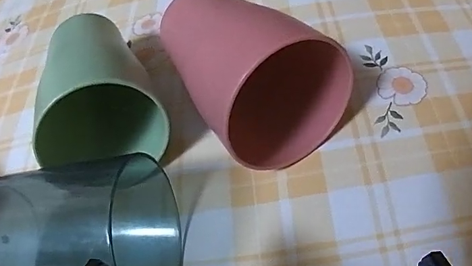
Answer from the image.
Scanning the image like a line of English text, which would you come to first, the green cup located at <98, 107> or the pink cup located at <270, 82>?
[A] the pink cup
[B] the green cup
[B]
Say the green cup located at <98, 107> is blown leftward. Does it drift toward the middle or the edge of the image?
[A] the middle
[B] the edge
[B]
